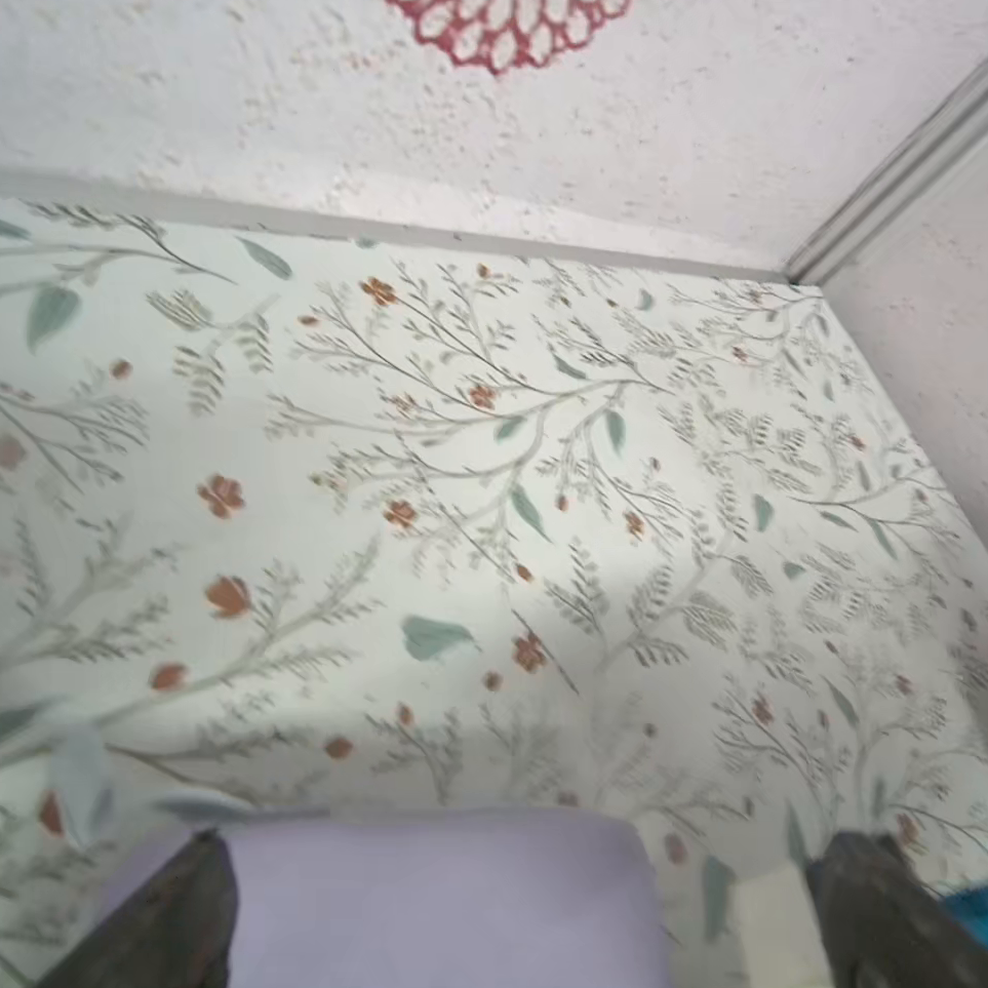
The lilac sleeve at (441, 944) is to the right of the end effector, true? Answer yes or no.

No

After a 5 inches push forward along its pointing axis, is the end effector still shy of the lilac sleeve at (441, 944)? Answer yes or no.

No

